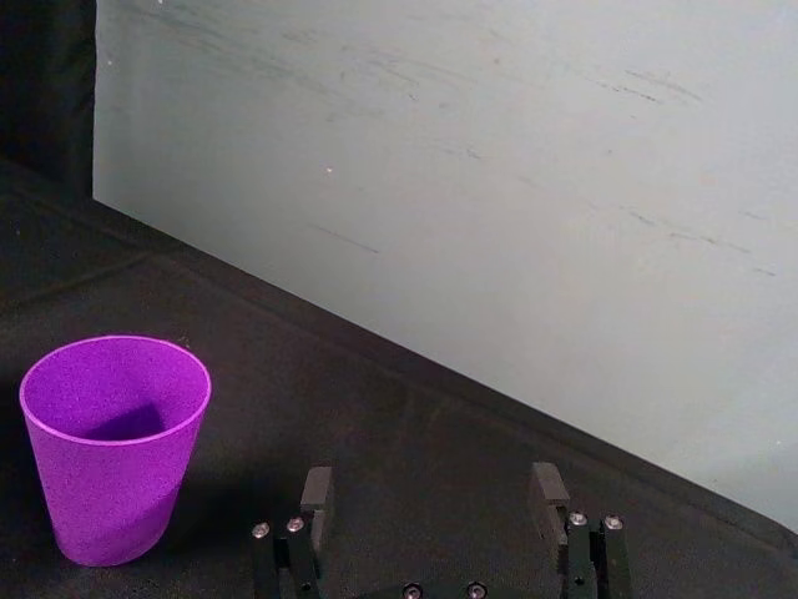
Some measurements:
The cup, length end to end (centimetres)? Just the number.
9.4
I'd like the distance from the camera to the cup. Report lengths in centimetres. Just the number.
21.6
